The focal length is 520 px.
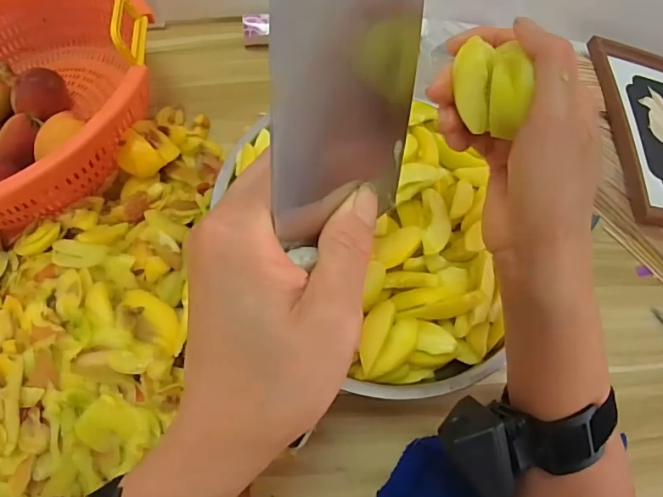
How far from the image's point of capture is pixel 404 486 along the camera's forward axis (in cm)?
34.6

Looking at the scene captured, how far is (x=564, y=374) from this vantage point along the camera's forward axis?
9.18 inches

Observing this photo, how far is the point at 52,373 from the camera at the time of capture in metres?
0.29

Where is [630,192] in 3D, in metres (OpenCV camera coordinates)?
(0.310, -0.070, 0.477)

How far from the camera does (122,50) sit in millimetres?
350

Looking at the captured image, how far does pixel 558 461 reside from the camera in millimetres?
247

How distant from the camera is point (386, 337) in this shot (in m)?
0.33

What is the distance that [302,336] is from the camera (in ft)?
0.58

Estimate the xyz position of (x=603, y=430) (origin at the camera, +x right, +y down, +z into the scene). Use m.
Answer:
(0.151, 0.090, 0.243)

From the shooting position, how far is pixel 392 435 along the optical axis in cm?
37.0

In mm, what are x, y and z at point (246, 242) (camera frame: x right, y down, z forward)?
(-28, -2, 172)

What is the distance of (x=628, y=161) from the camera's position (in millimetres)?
475
